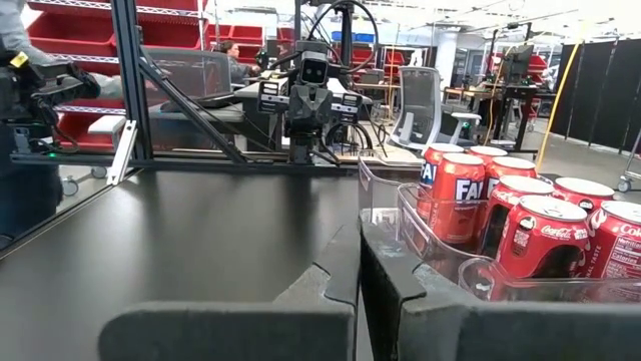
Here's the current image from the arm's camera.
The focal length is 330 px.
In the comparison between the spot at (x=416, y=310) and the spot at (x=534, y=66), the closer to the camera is the spot at (x=416, y=310).
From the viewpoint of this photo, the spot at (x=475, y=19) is 5.01 m away.
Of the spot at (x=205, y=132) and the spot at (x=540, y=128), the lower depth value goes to the spot at (x=205, y=132).
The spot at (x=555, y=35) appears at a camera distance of 4.95 m.
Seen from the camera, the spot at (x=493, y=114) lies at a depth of 5.12 m.
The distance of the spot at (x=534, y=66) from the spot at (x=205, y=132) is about 5.76 m.
